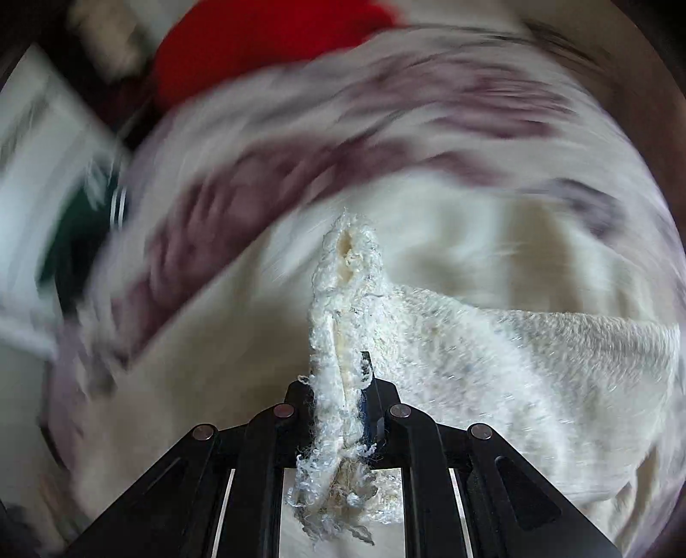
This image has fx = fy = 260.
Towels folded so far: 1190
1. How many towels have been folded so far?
1190 towels
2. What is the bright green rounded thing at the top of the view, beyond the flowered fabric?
It's red, not green.
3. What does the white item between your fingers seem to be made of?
Fluffy terry-like fabric
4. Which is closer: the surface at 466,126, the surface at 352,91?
The surface at 466,126, I think.
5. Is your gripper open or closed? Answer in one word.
Closed
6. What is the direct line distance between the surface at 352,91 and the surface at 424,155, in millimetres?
approx 159 millimetres
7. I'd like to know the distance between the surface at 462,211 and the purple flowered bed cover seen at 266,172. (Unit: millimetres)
Straight line: 162 millimetres.
